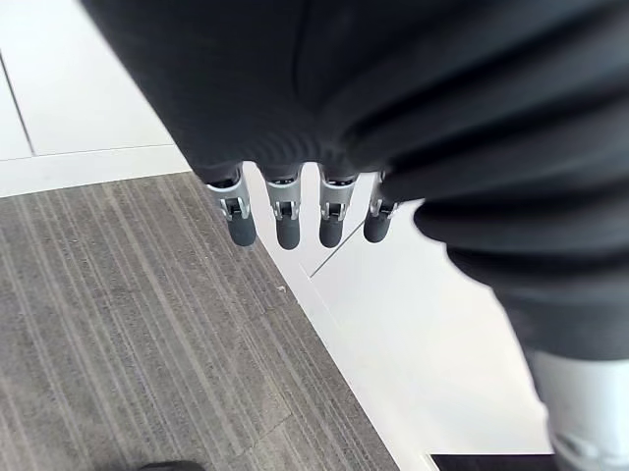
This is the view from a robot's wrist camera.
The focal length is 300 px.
Estimate, in the real 3D scene, the distance from point column 78, row 16 to point column 375, row 94. (in centimeters)
56.2 centimeters
distance camera point column 78, row 16
(in centimeters)
40.1 centimeters
How far off is point column 84, row 94 from whoever took this picture? (in centimeters)
50.4 centimeters
Camera distance of point column 587, row 355? (in centimeters)
6.2 centimeters
Please tell me the depth of point column 261, row 44 as seen from the camera. (in centimeters)
5.1 centimeters
At what distance from the camera does point column 158, row 315 appear? (in centimeters)
56.7 centimeters
